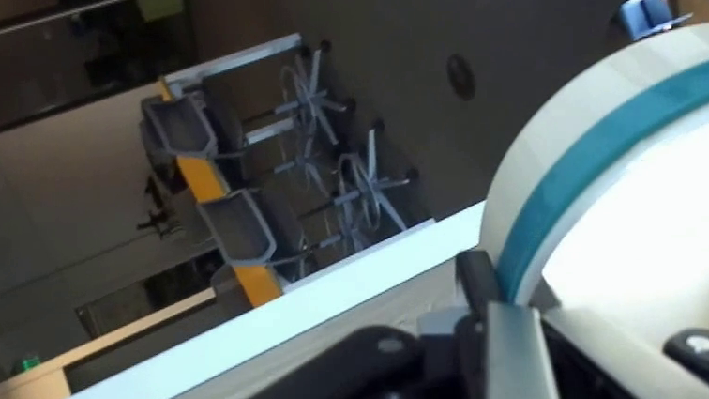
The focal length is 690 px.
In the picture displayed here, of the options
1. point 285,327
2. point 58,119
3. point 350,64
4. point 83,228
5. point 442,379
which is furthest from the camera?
point 83,228

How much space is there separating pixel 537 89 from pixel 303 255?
5.739 feet

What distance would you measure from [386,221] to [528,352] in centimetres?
428.2

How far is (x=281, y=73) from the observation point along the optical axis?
199.82 inches

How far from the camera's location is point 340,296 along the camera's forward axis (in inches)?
63.99

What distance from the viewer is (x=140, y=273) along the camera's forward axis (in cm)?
783.5

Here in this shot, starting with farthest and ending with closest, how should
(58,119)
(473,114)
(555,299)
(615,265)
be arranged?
(58,119)
(473,114)
(615,265)
(555,299)

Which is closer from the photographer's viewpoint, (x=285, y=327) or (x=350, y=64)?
(x=285, y=327)

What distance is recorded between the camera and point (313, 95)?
4901 mm

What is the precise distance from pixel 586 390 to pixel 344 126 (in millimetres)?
4864

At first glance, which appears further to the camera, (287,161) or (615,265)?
(287,161)

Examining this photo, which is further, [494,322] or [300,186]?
[300,186]

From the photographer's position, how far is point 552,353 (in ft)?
0.429

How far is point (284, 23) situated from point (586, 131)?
17.744 ft

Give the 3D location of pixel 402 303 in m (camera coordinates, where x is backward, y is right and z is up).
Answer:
(-1.626, 0.115, -0.247)

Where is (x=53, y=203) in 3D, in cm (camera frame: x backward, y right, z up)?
(-770.4, -331.4, -4.2)

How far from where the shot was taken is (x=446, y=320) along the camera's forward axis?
14.1cm

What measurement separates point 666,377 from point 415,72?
3.711m

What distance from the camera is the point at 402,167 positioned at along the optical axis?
4365mm

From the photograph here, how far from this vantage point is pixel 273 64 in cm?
537.2

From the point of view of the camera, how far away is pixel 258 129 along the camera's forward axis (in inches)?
210.71

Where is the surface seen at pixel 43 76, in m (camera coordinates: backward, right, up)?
(-7.336, -3.259, 1.291)

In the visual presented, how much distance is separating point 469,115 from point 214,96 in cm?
198.4
